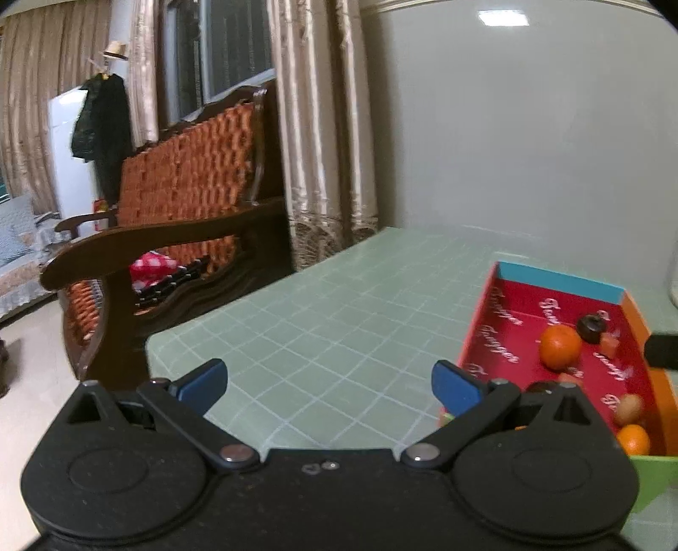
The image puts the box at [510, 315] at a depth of 311 millimeters.
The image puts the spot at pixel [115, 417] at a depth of 63 millimeters.
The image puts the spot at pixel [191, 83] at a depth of 1378 millimeters.
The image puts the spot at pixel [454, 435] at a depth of 65 millimeters.
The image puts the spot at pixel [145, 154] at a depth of 1306 millimeters.
